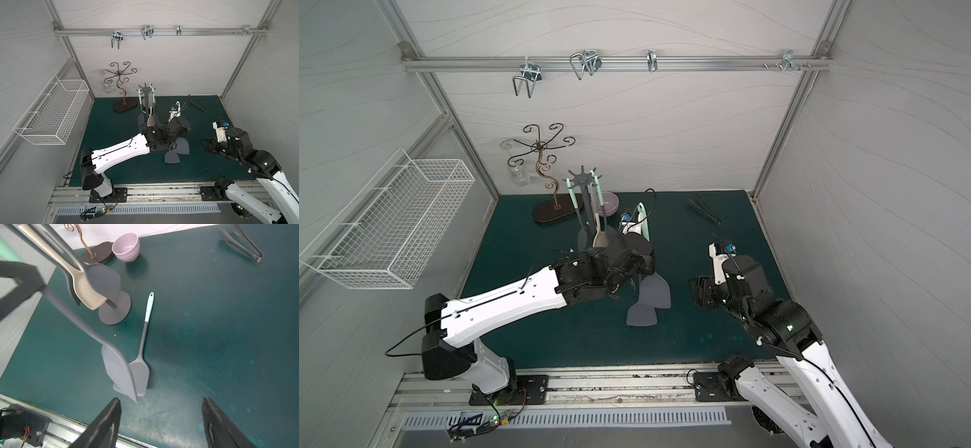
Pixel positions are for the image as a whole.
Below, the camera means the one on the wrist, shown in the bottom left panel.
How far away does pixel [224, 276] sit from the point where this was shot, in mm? 394
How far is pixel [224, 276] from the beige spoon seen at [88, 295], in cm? 42.8
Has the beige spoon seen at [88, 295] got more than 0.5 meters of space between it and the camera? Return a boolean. false
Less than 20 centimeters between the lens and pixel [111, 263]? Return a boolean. false
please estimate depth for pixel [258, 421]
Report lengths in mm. 259
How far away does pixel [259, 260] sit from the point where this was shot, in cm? 36.6
